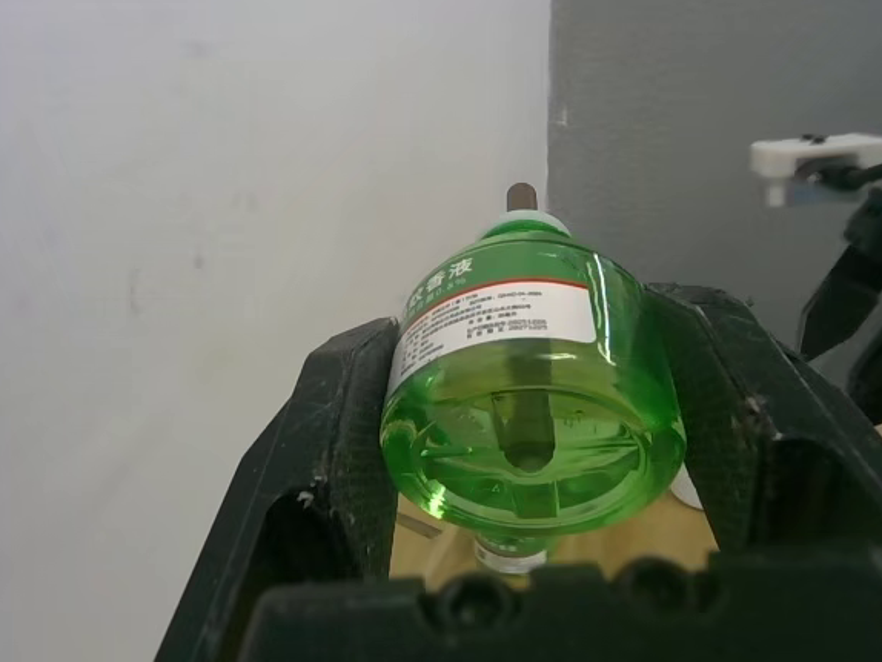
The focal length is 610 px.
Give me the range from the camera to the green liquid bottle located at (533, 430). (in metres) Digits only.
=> 0.083
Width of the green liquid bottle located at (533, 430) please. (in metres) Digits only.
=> 0.046
